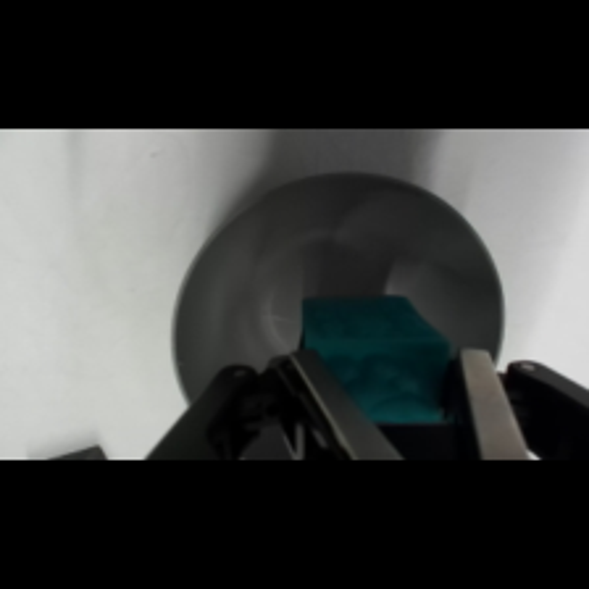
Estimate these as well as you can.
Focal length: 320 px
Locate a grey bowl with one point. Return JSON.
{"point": [251, 295]}
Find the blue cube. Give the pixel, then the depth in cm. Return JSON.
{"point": [374, 358], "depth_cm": 12.0}
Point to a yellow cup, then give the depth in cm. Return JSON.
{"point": null, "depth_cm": null}
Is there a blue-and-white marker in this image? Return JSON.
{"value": false}
